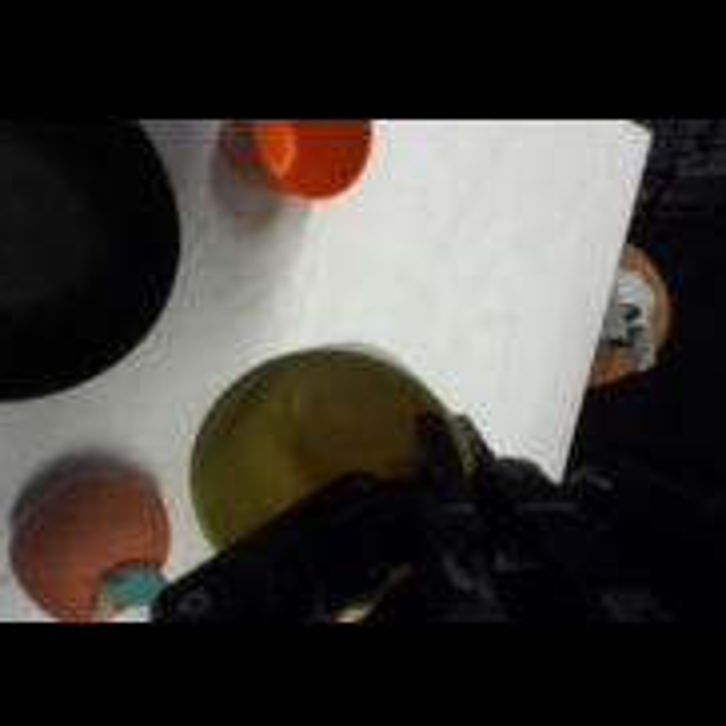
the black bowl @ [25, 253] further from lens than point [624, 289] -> No.
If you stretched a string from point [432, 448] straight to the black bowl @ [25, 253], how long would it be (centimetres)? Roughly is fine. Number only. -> 28
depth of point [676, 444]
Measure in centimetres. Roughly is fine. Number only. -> 178
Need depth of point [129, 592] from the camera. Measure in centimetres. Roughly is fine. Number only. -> 28
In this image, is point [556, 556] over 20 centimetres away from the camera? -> No.
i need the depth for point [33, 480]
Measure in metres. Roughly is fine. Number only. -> 0.31
